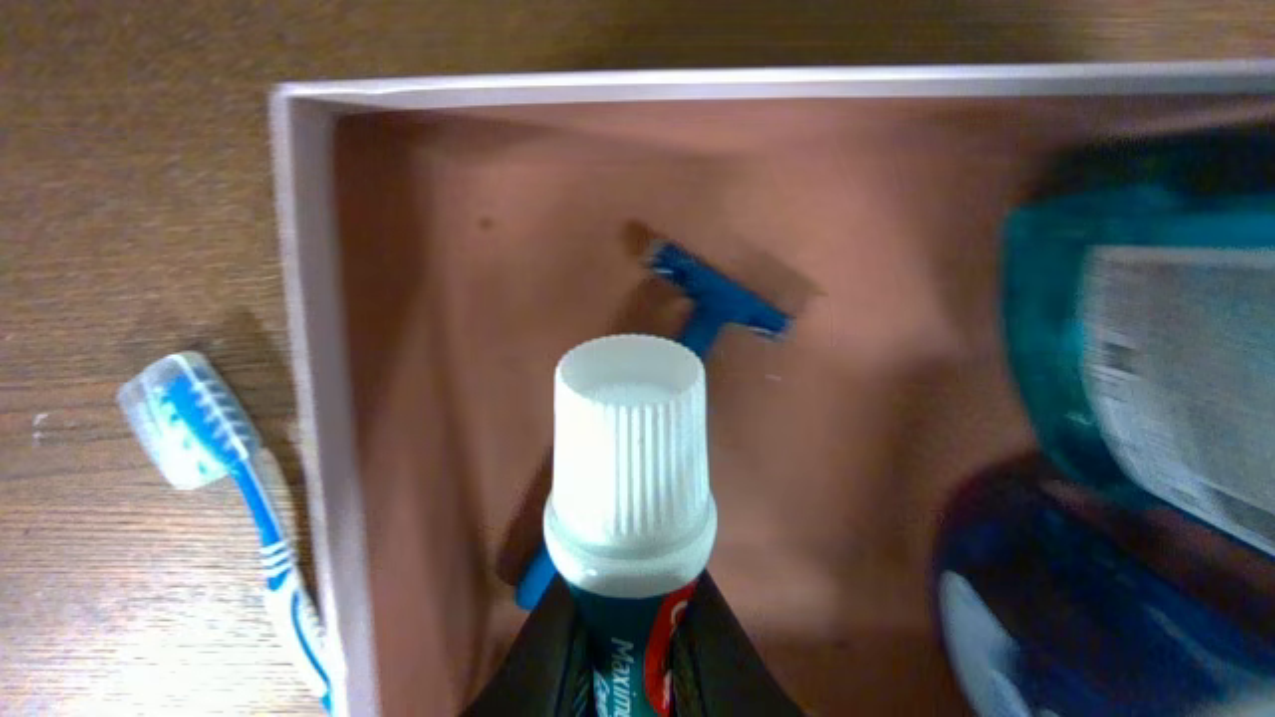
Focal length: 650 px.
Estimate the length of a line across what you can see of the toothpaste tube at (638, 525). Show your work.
Real span ≈ 2.0 cm
Edges: (544, 525), (716, 525)
Span in the image = 716 − 544 = 172 px
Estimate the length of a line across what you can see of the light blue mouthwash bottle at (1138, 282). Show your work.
Real span ≈ 8.5 cm
Edges: (1138, 142), (1138, 504)
Span in the image = 504 − 142 = 362 px
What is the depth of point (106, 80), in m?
0.180
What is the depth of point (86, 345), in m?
0.193
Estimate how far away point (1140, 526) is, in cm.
16.9
